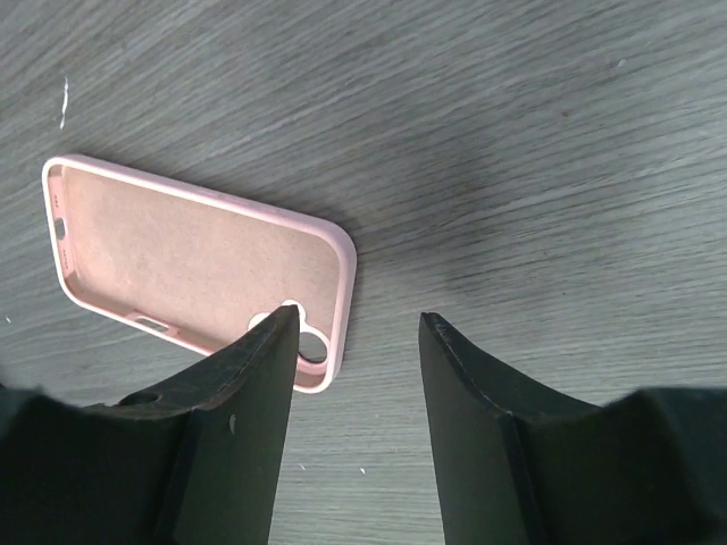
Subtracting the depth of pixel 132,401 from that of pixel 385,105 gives 7 cm.
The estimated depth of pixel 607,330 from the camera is 15 cm.
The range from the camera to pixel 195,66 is 16 cm.
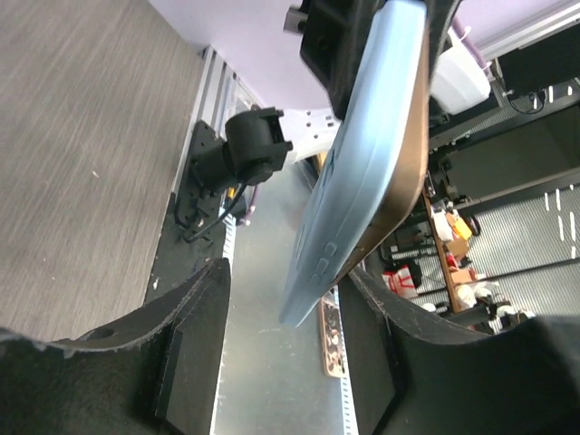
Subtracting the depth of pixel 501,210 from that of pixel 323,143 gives -358 cm.
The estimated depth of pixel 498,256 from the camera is 391 cm.
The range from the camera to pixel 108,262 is 36 cm.
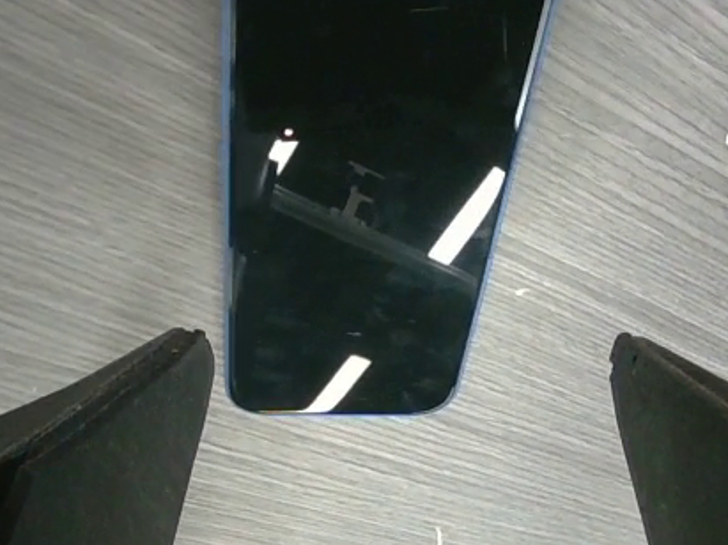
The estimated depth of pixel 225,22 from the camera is 15 cm.
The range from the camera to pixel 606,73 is 17 cm.
